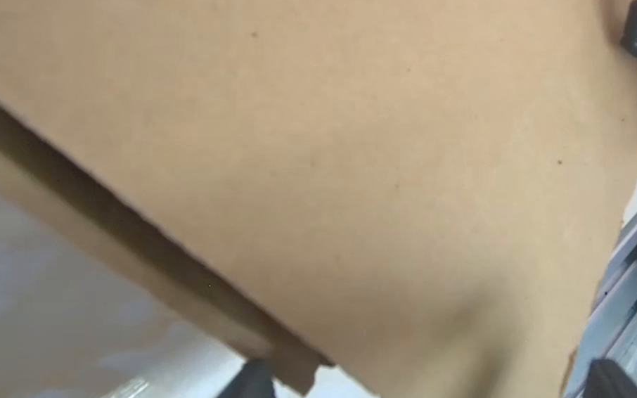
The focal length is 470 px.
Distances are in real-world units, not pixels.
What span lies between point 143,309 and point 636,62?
0.159m

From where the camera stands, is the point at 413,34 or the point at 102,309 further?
the point at 102,309

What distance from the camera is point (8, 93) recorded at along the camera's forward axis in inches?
2.90

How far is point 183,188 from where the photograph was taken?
0.083 metres

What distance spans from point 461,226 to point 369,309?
2.7 cm

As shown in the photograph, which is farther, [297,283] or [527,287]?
[527,287]

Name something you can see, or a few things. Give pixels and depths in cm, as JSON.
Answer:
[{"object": "paper box", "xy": [244, 25], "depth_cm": 8.4}]

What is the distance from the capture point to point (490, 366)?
0.111 meters

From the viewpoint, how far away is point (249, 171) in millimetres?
86

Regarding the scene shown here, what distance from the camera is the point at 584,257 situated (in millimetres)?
122

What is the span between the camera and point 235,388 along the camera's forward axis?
9.5 cm

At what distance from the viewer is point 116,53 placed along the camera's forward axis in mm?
78

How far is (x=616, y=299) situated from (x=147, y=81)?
0.950ft

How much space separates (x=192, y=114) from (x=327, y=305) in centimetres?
4.0

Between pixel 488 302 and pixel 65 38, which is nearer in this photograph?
pixel 65 38

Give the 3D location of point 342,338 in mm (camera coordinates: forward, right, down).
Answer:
(95, 6, 24)

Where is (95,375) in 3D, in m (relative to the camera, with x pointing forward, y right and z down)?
(0.146, -0.054, 0.040)

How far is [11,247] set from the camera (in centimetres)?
13.5
